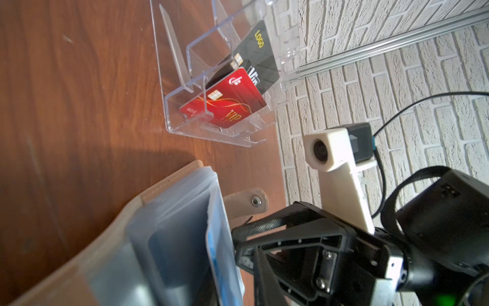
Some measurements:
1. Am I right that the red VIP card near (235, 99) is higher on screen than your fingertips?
yes
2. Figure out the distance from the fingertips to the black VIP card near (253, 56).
0.122 metres
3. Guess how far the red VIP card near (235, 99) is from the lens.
0.144 metres
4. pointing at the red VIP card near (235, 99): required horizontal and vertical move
left 0.004 metres, then up 0.064 metres
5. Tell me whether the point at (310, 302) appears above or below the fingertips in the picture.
below
